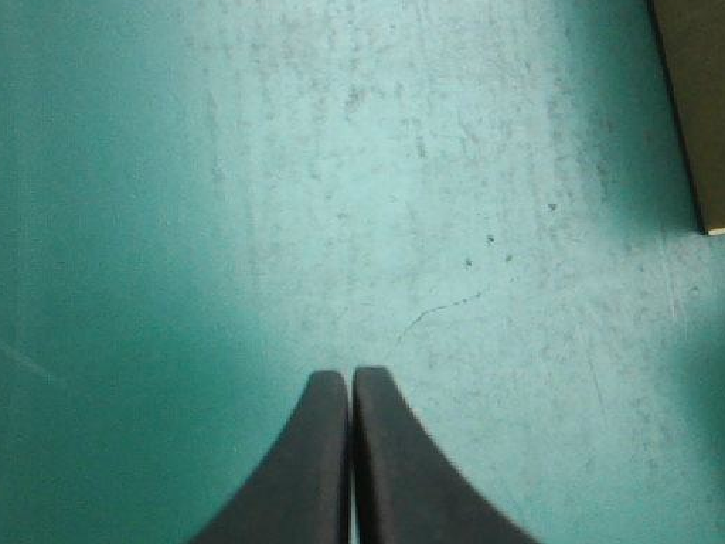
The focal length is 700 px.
(1) How far away from the viewer does the point at [180, 428] sit?
Solution: 248 mm.
(2) Does the point at [21, 356] appear closer to the camera than the point at [572, 264] in this picture?
Solution: Yep.
(3) I want to know how far the point at [307, 288] is from the point at [283, 196].
Solution: 36 mm.
(4) Quick one: depth of the point at [418, 360]?
Solution: 265 mm.
(5) Depth estimate for the point at [283, 196], please.
Solution: 259 mm.
(6) How far is the point at [307, 288] from where the picture was taken?
Solution: 259 mm.
(7) What's the camera's distance to the point at [74, 194]?
Solution: 246 mm.
(8) Distance of the point at [74, 194] relative to the point at [572, 264]?
Solution: 189 mm.
